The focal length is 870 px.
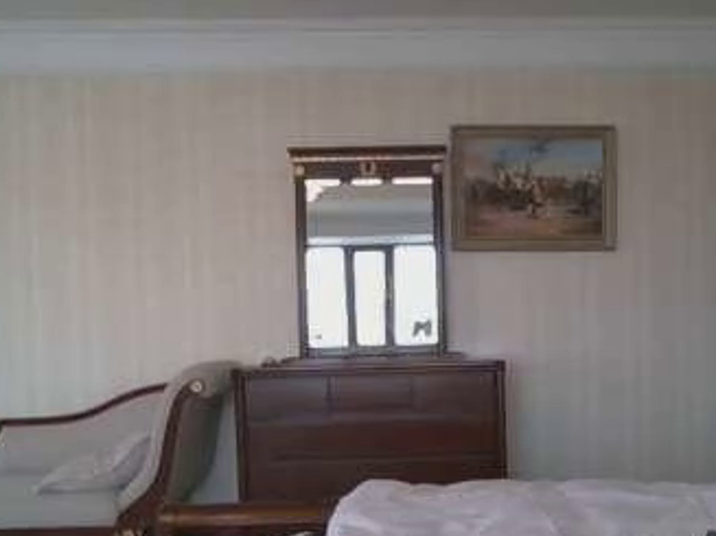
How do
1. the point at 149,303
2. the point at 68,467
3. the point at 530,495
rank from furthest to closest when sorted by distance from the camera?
the point at 149,303, the point at 68,467, the point at 530,495

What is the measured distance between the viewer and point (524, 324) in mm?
4155

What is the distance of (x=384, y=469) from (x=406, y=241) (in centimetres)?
112.6

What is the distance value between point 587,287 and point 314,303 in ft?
4.37

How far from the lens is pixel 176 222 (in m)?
4.28

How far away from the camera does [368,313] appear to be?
4183 millimetres

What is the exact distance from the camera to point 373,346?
4.17 meters

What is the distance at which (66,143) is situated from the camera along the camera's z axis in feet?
14.22

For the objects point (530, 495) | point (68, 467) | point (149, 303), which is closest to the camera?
point (530, 495)

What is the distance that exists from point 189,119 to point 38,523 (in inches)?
77.20

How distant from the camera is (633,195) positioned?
4.17 m

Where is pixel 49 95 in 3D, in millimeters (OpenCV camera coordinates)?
(-1434, -800, 4354)

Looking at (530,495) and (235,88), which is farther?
(235,88)

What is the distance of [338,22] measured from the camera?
425.5 cm

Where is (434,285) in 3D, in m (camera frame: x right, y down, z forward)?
(0.375, 0.088, 4.170)

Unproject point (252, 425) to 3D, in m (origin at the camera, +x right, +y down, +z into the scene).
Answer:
(-0.443, 0.679, 3.726)

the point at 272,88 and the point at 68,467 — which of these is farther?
the point at 272,88

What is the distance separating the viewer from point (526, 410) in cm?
412.4

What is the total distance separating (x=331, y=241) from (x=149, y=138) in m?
0.99

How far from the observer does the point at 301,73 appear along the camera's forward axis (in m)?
4.30

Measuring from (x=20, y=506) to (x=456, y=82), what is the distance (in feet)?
8.82

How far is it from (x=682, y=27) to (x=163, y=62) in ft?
8.25
